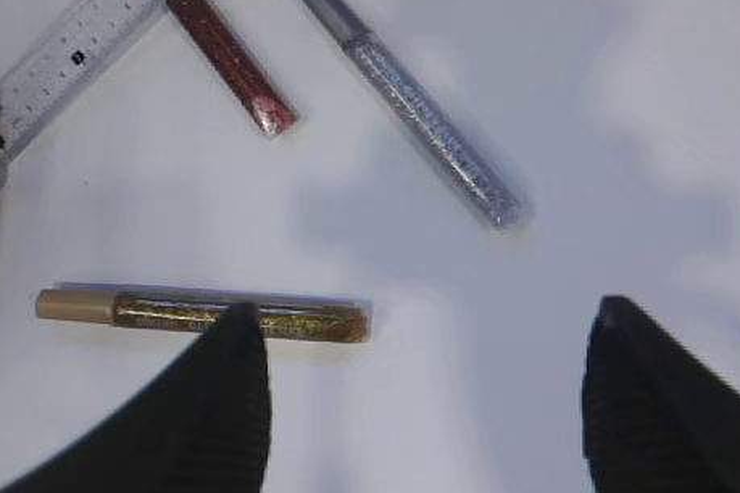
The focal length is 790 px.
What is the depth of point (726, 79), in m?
0.312
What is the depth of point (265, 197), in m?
0.321
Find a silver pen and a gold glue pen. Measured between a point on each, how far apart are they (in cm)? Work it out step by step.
Silver pen: at (423, 118), depth ≈ 31.0 cm
Gold glue pen: at (308, 319), depth ≈ 29.8 cm
Difference across the image ≈ 8.8 cm
Depth difference = 31.0 − 29.8 = 1.2 cm
Total distance = √(difference across the image² + depth difference²) = √(8.8² + 1.2²) = 8.9 cm
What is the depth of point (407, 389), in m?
0.301
